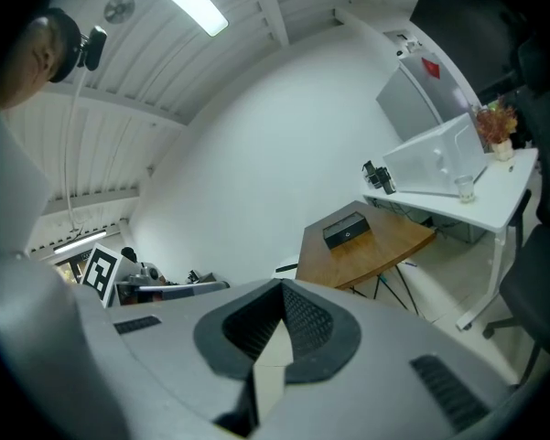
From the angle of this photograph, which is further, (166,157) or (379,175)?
(166,157)

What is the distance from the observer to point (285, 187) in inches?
54.37

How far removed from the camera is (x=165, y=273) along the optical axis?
8.065 feet

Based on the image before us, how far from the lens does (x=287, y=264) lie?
4.506ft

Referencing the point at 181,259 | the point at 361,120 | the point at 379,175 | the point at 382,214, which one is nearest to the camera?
the point at 382,214

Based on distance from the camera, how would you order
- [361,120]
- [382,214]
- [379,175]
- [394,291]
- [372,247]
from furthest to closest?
[361,120] → [394,291] → [379,175] → [382,214] → [372,247]

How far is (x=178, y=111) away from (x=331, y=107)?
190.6 cm

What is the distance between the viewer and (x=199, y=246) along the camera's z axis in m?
1.91

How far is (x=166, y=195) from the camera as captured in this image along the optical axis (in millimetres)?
1897

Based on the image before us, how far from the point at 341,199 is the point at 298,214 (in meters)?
0.46

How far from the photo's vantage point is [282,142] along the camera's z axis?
1.28 meters

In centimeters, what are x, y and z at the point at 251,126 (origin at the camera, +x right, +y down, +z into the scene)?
(-26.6, -101.3, 131.8)

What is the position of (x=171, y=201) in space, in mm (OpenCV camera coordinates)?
(-1625, -275, 1884)

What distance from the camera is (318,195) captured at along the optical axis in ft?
4.31

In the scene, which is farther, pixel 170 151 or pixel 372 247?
pixel 170 151

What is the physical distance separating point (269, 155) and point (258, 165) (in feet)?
0.52

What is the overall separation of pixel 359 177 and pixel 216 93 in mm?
1990

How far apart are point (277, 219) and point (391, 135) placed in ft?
4.77

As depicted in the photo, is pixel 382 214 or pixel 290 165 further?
pixel 290 165

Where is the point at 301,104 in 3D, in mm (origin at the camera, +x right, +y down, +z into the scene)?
(260, -1165, 1129)

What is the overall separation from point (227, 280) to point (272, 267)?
0.80 meters

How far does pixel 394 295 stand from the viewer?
0.78 m

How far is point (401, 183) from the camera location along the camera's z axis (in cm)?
60.5
